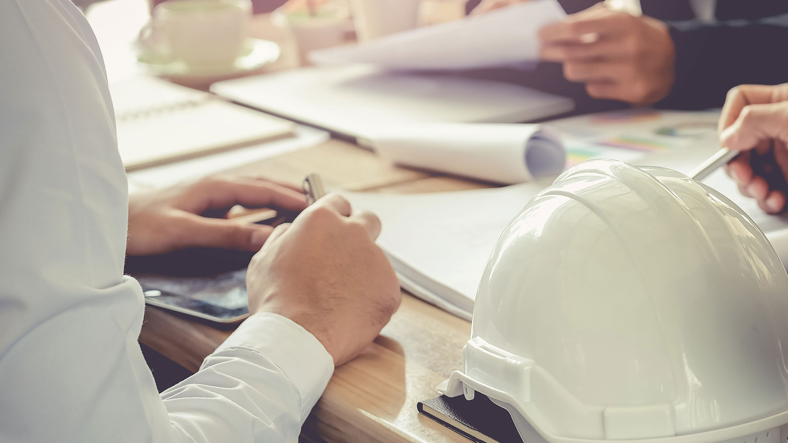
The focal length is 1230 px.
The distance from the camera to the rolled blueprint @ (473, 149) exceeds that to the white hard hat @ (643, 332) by 0.48 m.
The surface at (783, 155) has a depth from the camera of 1.07 m.
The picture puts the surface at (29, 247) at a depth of 0.72 m.
